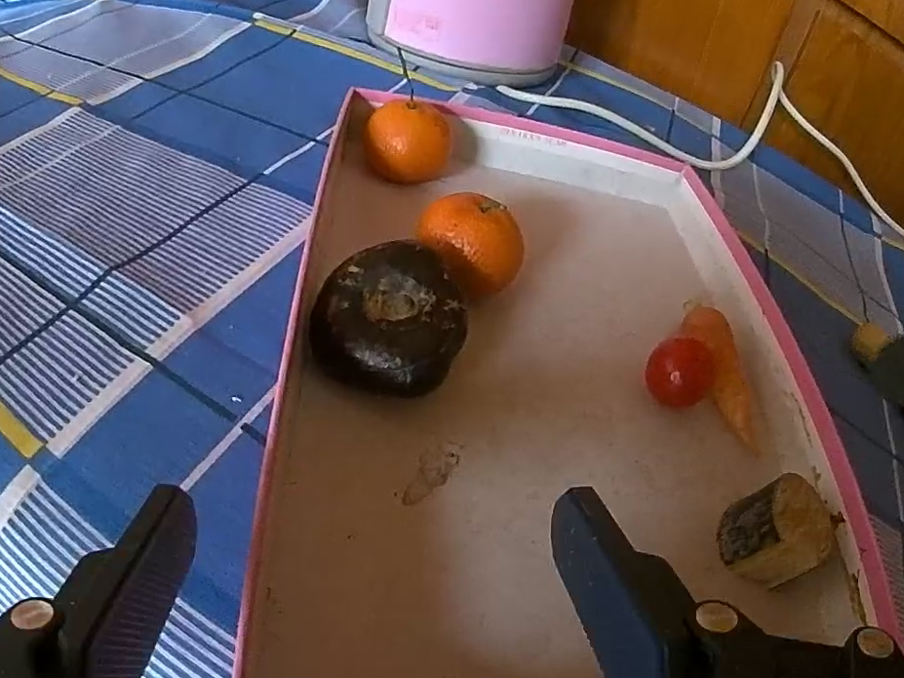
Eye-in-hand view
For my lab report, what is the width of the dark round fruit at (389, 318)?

~0.045 meters

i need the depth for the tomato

~0.188 meters

